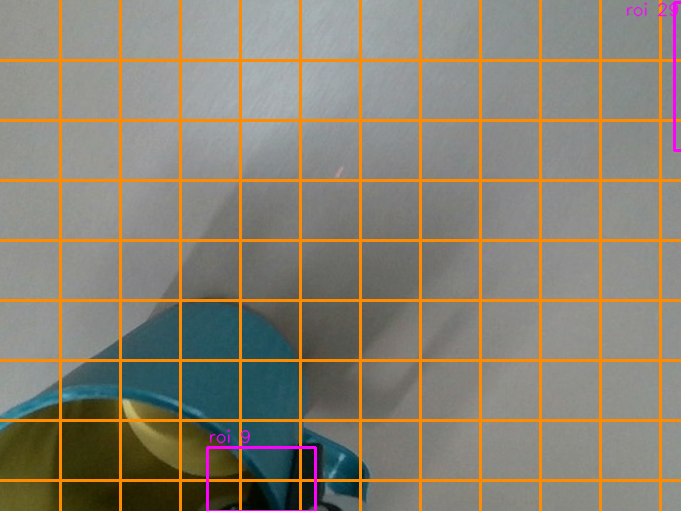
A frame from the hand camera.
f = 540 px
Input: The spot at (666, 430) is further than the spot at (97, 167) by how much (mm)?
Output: 36 millimeters
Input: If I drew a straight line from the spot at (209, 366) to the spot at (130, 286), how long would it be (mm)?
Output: 78 millimeters
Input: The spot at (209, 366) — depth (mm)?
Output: 144 millimeters
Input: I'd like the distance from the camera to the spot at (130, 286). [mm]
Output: 205 millimeters
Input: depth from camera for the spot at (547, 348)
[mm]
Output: 222 millimeters
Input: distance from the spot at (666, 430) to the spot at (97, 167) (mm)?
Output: 259 millimeters
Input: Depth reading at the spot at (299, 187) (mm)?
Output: 203 millimeters
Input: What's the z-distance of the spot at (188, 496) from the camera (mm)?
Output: 195 millimeters
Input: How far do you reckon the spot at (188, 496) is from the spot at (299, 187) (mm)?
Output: 124 millimeters
